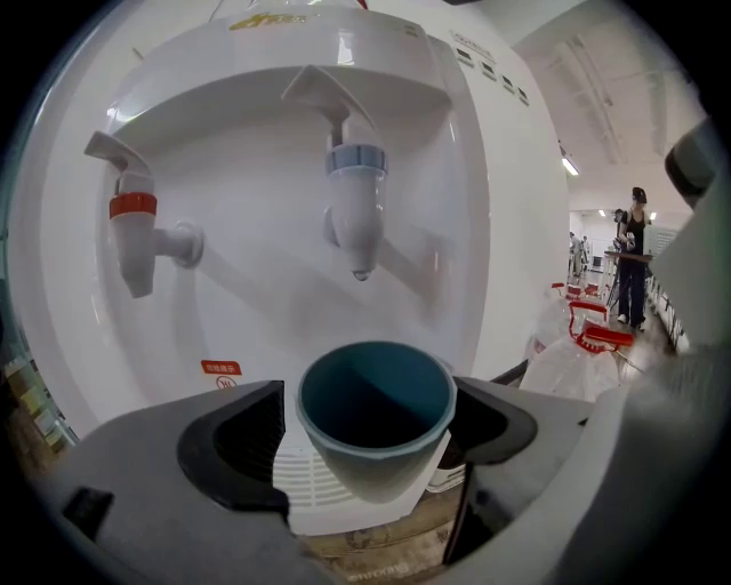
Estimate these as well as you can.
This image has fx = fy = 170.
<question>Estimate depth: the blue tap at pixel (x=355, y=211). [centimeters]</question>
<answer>Depth: 5.9 cm.</answer>
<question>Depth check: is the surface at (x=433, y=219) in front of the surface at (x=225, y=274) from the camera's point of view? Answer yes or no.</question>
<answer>No.</answer>
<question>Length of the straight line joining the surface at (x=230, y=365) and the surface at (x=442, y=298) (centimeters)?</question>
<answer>It's about 18.5 cm.</answer>
